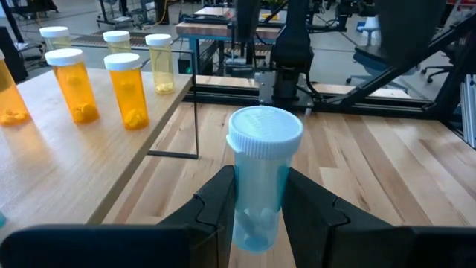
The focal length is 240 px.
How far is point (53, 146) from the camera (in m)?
0.190
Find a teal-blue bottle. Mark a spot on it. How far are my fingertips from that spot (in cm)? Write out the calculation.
Where the fingertips would meet: at (262, 178), depth ≈ 11.0 cm
Teal-blue bottle: at (259, 179), depth ≈ 8.8 cm
Forward = object depth - fingertip depth = 8.8 - 11.0 = -2.2 cm
Right of the fingertips ≈ -0.3 cm
Down from the fingertips ≈ -0.3 cm
Total distance = √(forward² + right² + down²) = √((-2.2)² + (-0.3)² + (-0.3)²) = 2.2 cm
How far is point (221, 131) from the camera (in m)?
0.486
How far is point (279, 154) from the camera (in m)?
0.082
